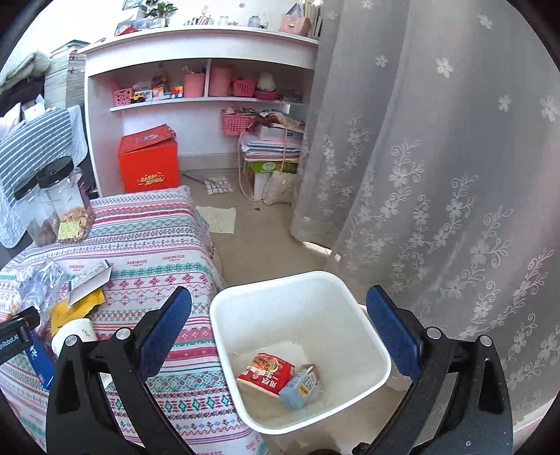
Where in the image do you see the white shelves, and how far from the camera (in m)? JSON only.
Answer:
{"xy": [196, 100], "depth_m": 0.808}

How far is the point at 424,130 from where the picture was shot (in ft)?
0.979

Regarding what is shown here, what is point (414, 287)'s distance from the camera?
16.46 inches

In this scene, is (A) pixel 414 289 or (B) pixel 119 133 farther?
(B) pixel 119 133

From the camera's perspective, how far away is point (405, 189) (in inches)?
14.54

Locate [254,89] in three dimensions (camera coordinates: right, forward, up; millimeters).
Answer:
(-123, 866, 663)

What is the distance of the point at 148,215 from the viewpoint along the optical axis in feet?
1.338

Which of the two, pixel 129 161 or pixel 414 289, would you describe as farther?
pixel 129 161

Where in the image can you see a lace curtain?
(438, 175)

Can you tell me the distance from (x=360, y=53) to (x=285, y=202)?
0.720m

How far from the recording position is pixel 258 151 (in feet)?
2.700

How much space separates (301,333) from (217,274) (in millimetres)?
242

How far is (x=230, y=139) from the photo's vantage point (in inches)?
45.15

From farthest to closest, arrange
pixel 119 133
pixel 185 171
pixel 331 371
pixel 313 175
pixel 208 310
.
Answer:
1. pixel 185 171
2. pixel 119 133
3. pixel 313 175
4. pixel 331 371
5. pixel 208 310

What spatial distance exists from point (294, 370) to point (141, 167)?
863 millimetres

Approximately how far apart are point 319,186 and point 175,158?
585 millimetres

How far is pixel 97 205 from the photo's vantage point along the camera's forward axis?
15.32 inches

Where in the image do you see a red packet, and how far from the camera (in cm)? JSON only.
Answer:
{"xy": [268, 373], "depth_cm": 36.7}

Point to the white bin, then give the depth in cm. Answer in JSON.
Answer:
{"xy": [357, 308], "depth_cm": 31.7}

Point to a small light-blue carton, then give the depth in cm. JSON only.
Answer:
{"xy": [301, 385], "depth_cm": 36.5}

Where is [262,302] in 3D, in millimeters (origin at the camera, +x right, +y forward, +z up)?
(-30, 346, -123)

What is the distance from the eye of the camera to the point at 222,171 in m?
1.195
